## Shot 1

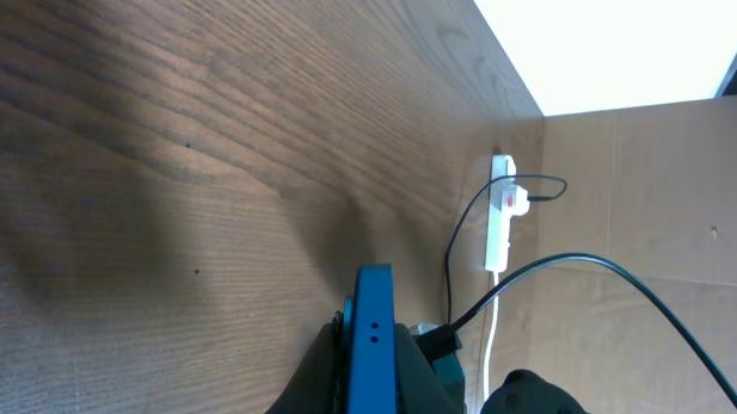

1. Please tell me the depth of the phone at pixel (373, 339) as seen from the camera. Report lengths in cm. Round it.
The depth is 8 centimetres.
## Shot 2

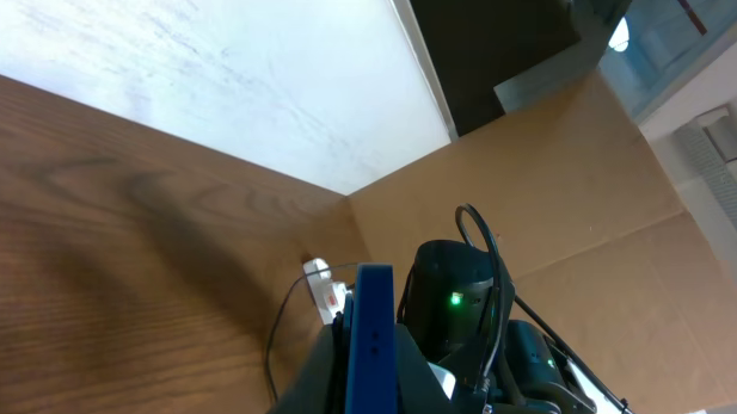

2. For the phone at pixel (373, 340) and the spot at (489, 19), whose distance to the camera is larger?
The spot at (489, 19) is more distant.
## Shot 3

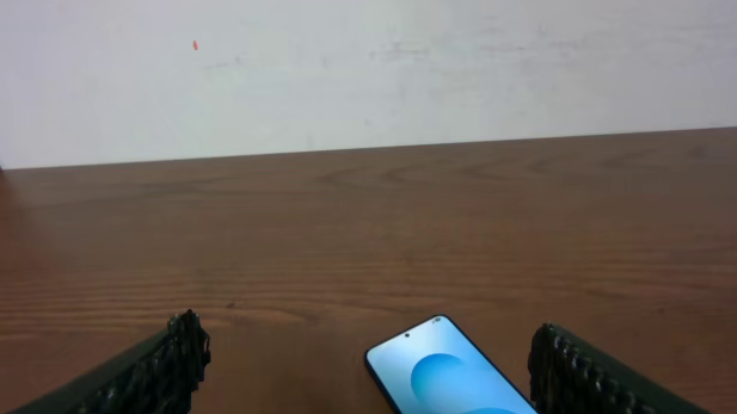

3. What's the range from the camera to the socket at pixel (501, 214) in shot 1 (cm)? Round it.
About 67 centimetres from the camera.
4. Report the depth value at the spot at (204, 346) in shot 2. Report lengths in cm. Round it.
Close to 45 centimetres.
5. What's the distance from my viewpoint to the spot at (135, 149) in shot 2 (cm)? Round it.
Depth: 48 centimetres.
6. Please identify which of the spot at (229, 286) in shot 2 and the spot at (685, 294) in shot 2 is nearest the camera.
The spot at (229, 286) in shot 2 is nearer the lens.
